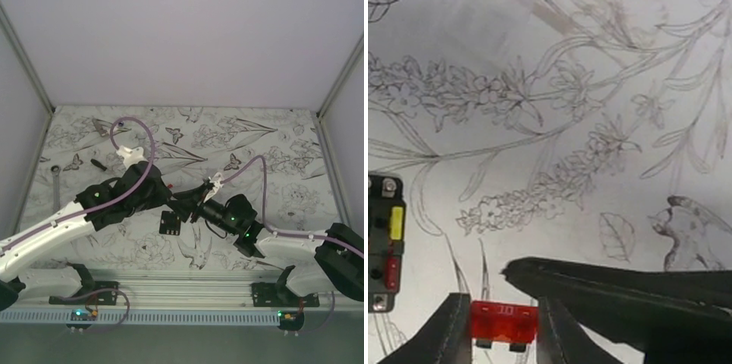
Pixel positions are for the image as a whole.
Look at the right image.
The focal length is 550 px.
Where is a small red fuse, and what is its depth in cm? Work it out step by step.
Location: (503, 324)
Edge pixels: (502, 342), (505, 304)
Size in pixels = √((505 - 502)² + (342 - 304)²) = 38 px
Physical size ≈ 1.0 cm
Distance from the camera = focal length · physical size / size in pixels = 550 · 1.0 / 38 = 14.5 cm
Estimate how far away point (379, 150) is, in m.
0.341
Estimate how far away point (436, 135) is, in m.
0.358
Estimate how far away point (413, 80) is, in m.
0.348
